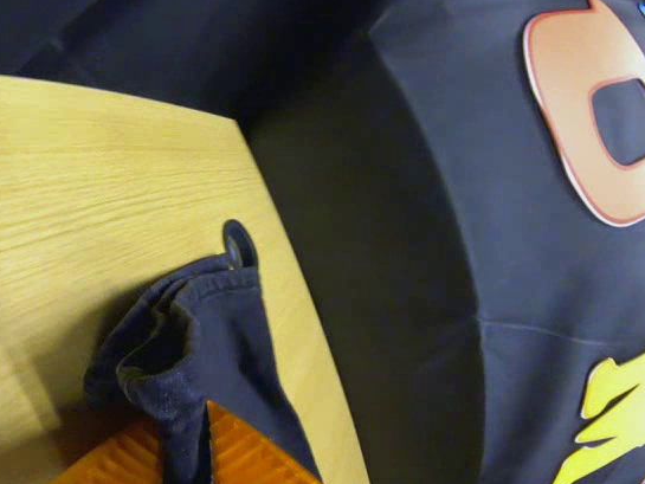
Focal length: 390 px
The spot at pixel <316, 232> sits 424 mm from the camera.
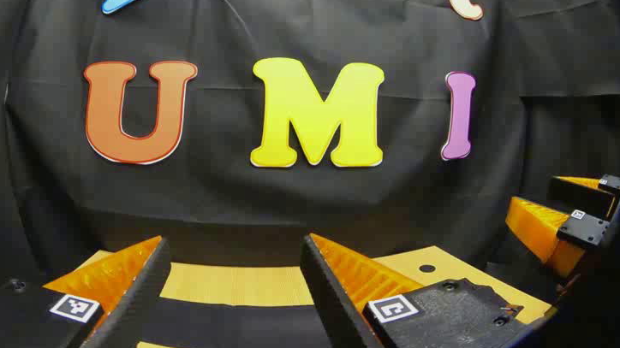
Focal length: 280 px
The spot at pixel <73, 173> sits 506 mm from the camera.
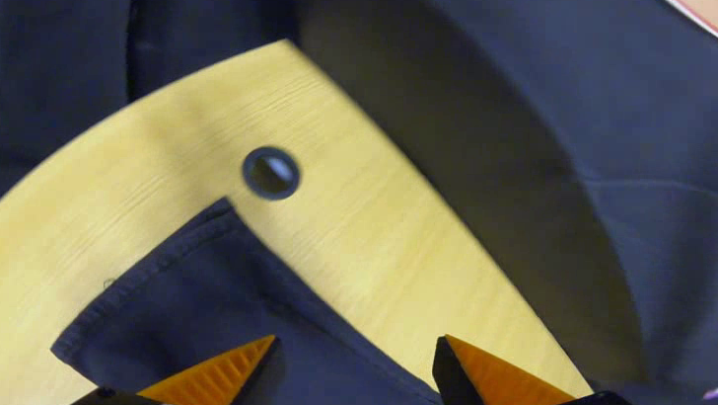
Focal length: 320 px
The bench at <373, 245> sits 307 mm from the camera.
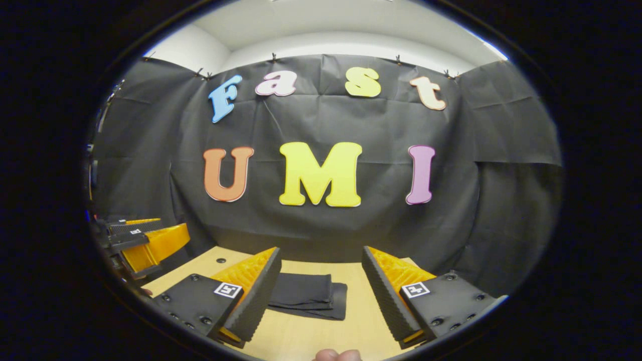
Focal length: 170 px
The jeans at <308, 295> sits 434 mm from the camera.
